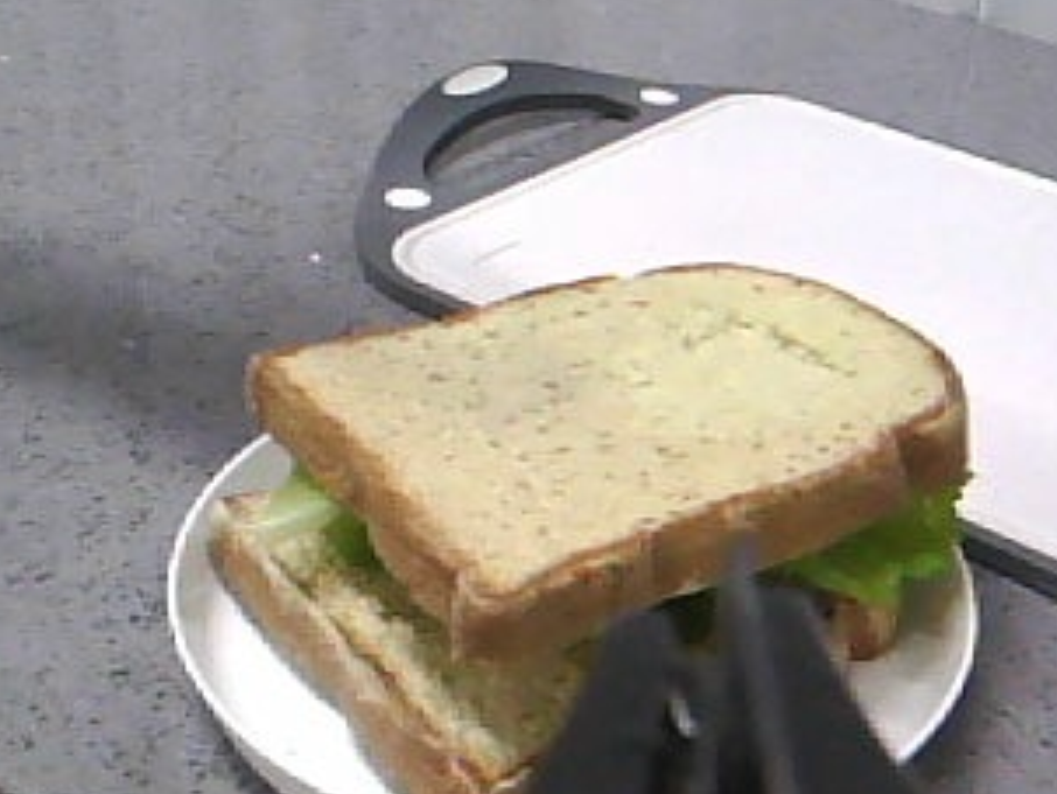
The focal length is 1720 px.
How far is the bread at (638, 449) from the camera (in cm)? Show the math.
Actual span ≈ 13.7 cm
Opposite edges: (361, 514), (957, 375)
Apparent span = √((957 - 361)² + (514 - 375)²) = 612 px
Distance from the camera = focal length × actual span / apparent span = 1720 × 13.7 / 612 = 38.5 cm
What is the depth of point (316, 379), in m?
0.382
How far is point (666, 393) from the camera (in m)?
0.382
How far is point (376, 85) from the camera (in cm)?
71.8
